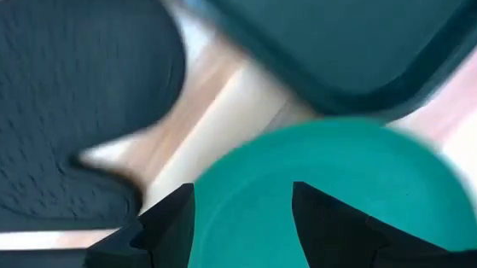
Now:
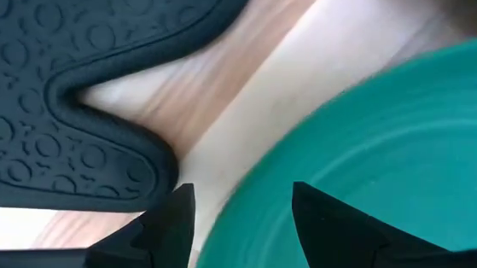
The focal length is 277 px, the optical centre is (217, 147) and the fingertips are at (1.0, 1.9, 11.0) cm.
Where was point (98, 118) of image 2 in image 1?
[89, 171]
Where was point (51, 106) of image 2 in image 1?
[60, 165]
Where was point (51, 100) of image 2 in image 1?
[60, 161]
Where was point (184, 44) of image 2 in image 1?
[144, 120]
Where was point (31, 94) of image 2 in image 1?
[46, 159]
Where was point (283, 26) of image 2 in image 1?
[202, 106]
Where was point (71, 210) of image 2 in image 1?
[72, 230]
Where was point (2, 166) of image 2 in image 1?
[26, 205]
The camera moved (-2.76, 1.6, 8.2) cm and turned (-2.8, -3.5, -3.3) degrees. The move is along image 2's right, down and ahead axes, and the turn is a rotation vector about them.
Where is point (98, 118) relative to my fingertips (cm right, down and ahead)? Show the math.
Same point in image 1: (89, 171)
Lens distortion: small
With the camera's turn undone = (89, 171) rotated by (2.8, 3.5, 3.3) degrees = (109, 150)
Shift in y = 150 - 118 = 32 px
Pixels from centre = 150 - 147 = 3 px
Depth = (focal length · move down - pixels from centre · move ahead) / shift = (277 · 1.6 - 3 · 8.2) / 32 = (443.2 - 24.6) / 32 = 418.6 / 32 = 13.1 cm
Right of the camera = (x - centre x) · depth / focal length = (98 - 217) · 13.1 / 277 = -5.6 cm
Down from the camera = (y - centre y) · depth / focal length = (118 - 147) · 13.1 / 277 = -1.4 cm
From the fingertips = (right, down, depth) - fingertips = (-5.6, -1.4, 13.1) - (1.0, 1.9, 11.0) = (-6.6, -3.3, 2.1) cm
Between the fingers? no
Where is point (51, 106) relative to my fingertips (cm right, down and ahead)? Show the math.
Same point in image 1: (60, 165)
Lens distortion: small
With the camera's turn undone = (60, 165) rotated by (2.8, 3.5, 3.3) degrees = (81, 143)
Shift in y = 143 - 106 = 37 px
Pixels from centre = 143 - 147 = -4 px
Depth = (focal length · move down - pixels from centre · move ahead) / shift = (277 · 1.6 - (-4) · 8.2) / 37 = (443.2 - (-32.8)) / 37 = 476 / 37 = 12.9 cm
Right of the camera = (x - centre x) · depth / focal length = (51 - 217) · 12.9 / 277 = -7.7 cm
Down from the camera = (y - centre y) · depth / focal length = (106 - 147) · 12.9 / 277 = -1.9 cm
From the fingertips = (right, down, depth) - fingertips = (-7.7, -1.9, 12.9) - (1.0, 1.9, 11.0) = (-8.7, -3.8, 1.9) cm
Between the fingers? no
